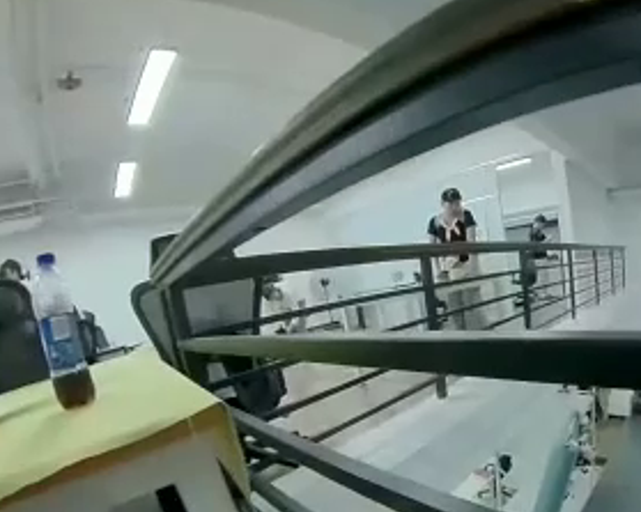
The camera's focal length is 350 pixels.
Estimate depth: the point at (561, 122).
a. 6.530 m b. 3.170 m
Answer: b.
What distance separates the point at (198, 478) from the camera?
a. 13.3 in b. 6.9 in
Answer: a.
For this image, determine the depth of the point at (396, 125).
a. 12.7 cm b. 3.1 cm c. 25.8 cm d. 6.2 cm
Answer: c.
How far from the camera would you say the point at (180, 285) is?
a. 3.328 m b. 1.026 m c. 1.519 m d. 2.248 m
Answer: b.
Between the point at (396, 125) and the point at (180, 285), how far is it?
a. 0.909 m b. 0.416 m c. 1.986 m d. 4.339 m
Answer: a.
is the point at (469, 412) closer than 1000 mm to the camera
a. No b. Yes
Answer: a.
